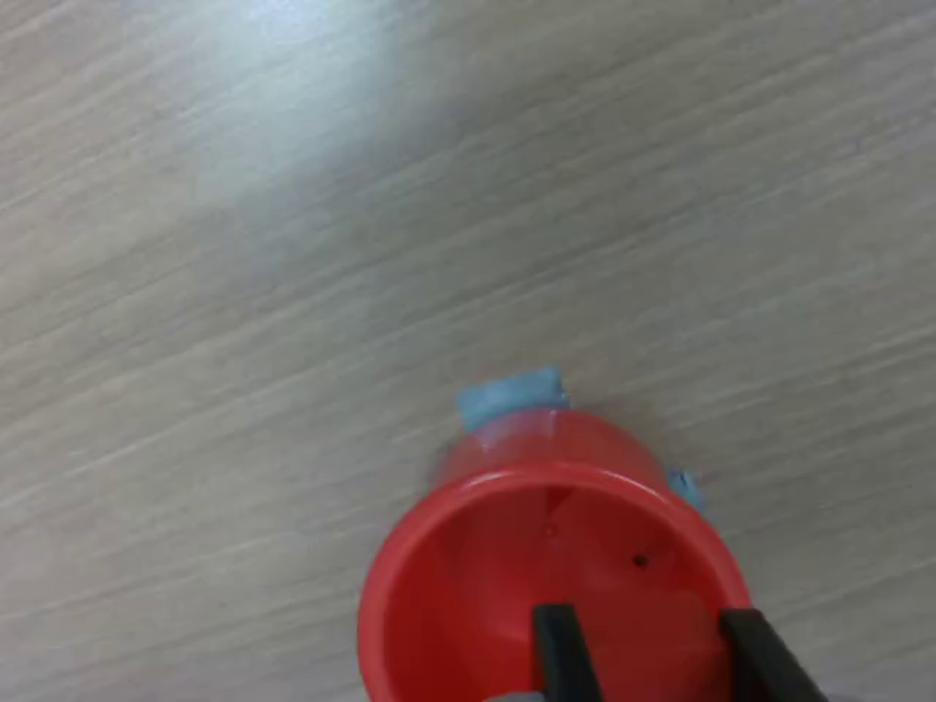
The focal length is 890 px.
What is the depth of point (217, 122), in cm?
26.7
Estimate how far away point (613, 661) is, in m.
0.146
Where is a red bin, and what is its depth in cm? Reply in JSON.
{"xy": [550, 508], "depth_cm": 28.2}
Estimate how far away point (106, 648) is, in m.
0.312
